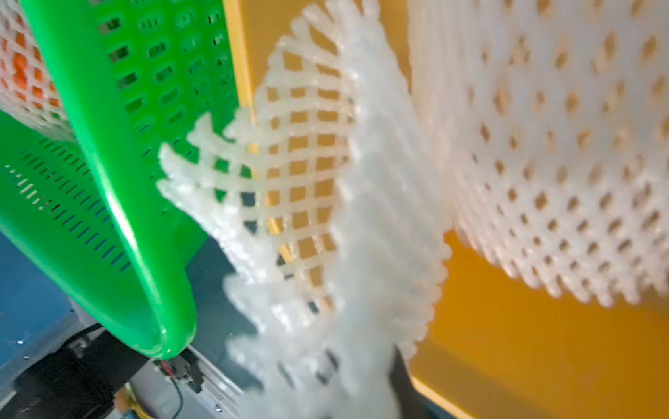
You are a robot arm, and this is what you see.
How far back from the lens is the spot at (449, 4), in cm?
8.1 cm or so.
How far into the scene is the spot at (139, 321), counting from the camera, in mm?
Looks like 193 mm.
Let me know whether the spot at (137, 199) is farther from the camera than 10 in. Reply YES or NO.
NO
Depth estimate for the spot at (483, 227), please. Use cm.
11.2 cm from the camera.
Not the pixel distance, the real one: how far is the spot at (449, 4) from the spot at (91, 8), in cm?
That's roughly 7.4 cm.
